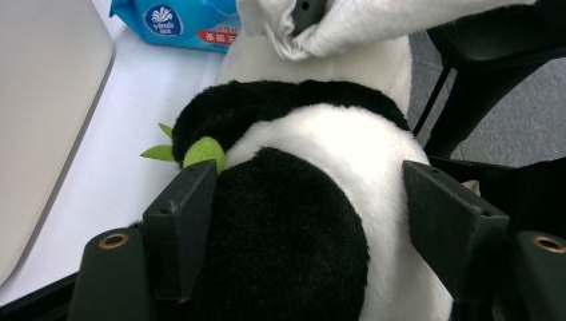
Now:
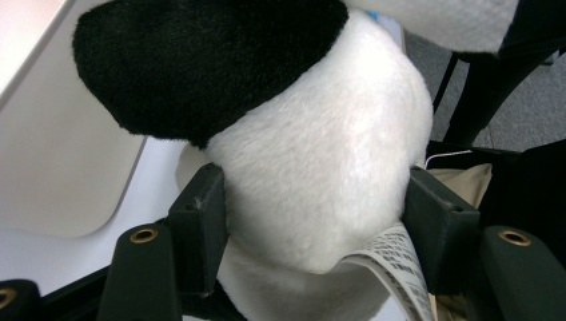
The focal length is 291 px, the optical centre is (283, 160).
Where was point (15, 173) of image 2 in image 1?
out of view
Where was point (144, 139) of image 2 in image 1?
[67, 164]
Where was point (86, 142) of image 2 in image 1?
out of view
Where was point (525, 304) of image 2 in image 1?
on the gripper
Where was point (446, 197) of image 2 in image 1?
on the gripper
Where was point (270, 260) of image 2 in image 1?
out of view
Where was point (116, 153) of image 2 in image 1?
[15, 189]
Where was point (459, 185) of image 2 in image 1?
hidden
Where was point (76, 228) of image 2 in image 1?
out of view
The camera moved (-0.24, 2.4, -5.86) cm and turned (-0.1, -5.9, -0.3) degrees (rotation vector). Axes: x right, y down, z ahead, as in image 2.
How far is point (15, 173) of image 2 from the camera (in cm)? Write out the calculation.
Same point in image 1: out of view, so can't triangulate
Depth by eye ≈ 17.0 cm
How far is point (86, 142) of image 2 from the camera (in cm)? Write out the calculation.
Same point in image 1: out of view, so can't triangulate
Depth by eye ≈ 22.0 cm
